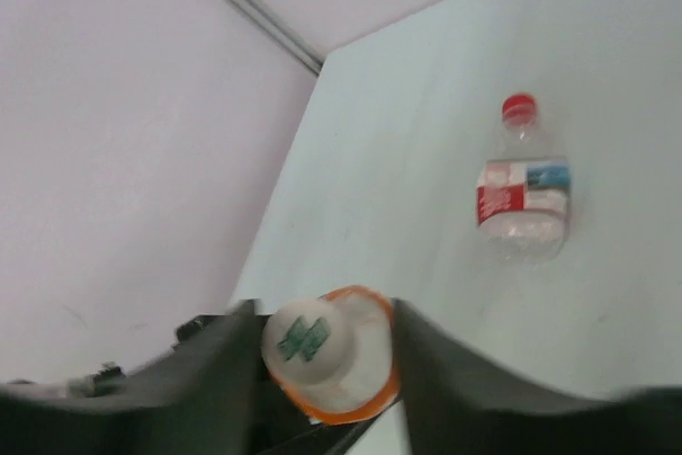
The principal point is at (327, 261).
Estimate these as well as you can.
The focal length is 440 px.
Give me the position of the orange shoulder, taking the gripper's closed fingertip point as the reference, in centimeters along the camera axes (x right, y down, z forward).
[1.8, 3.9, 3.5]
